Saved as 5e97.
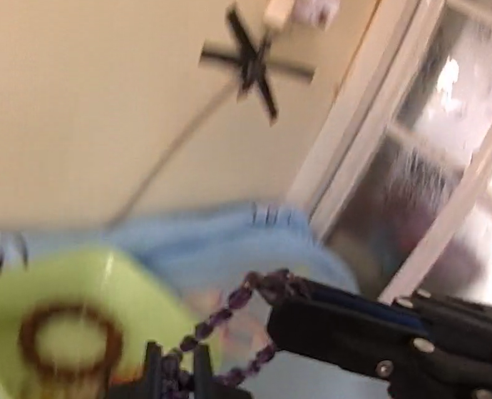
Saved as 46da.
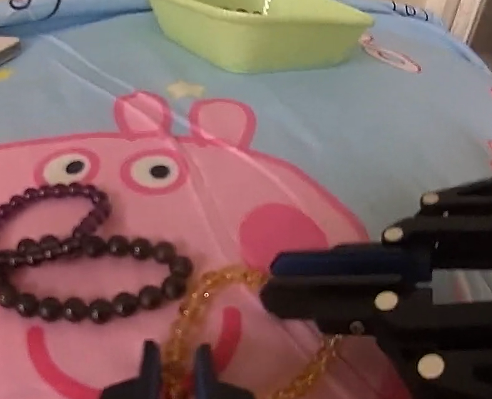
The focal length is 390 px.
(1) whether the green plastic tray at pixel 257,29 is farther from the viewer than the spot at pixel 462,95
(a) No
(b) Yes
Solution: (a)
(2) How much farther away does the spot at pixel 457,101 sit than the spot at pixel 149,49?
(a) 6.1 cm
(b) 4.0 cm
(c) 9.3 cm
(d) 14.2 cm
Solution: (a)
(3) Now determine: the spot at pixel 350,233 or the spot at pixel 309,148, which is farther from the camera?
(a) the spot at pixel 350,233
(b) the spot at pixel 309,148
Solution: (b)
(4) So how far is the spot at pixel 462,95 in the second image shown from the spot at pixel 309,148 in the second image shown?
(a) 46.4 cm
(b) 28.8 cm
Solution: (b)
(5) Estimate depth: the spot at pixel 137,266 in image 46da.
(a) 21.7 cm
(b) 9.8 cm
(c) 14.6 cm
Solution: (c)
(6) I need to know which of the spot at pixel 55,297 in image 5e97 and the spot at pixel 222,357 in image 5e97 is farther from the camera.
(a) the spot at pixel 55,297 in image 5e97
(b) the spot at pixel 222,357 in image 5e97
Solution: (b)
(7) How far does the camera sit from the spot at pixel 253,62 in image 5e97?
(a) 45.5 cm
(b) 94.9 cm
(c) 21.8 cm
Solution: (a)
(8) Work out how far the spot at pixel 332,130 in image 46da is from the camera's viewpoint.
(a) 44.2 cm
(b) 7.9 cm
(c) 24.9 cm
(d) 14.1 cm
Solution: (c)
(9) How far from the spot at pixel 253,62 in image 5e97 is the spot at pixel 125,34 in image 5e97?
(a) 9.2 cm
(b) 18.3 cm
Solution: (b)
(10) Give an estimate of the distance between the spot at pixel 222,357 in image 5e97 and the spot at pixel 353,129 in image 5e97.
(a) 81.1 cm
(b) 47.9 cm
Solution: (b)
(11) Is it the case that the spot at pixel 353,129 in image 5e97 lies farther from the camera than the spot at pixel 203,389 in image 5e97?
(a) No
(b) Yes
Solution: (b)
